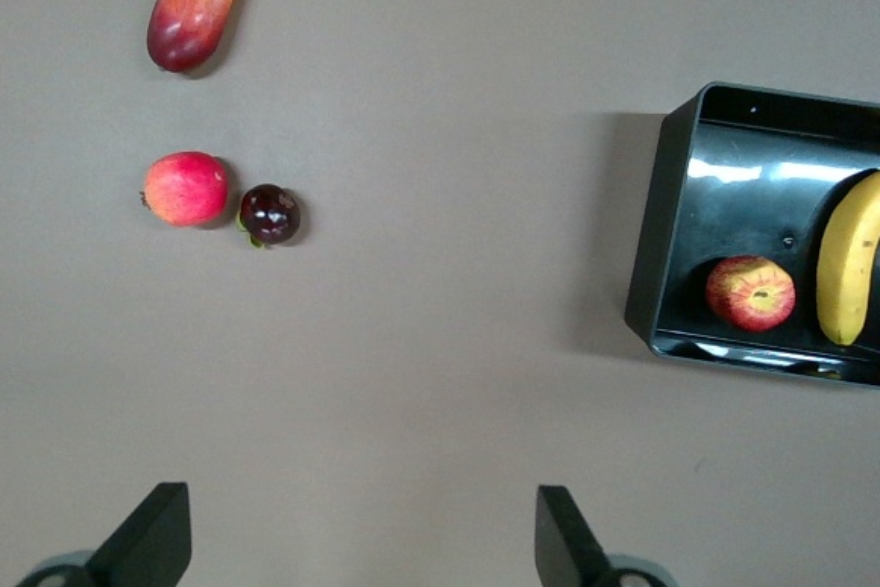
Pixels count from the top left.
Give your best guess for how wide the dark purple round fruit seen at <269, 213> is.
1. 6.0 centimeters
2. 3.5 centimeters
1
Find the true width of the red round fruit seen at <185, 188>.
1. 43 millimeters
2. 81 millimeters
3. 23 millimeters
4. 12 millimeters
2
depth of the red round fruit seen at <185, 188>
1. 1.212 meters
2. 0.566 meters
2
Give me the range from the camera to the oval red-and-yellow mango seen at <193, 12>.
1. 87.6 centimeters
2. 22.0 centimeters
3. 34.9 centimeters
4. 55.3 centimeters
4
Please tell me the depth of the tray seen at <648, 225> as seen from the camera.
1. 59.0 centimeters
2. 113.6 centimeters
1
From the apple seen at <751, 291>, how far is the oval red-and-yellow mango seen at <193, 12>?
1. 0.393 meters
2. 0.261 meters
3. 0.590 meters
3
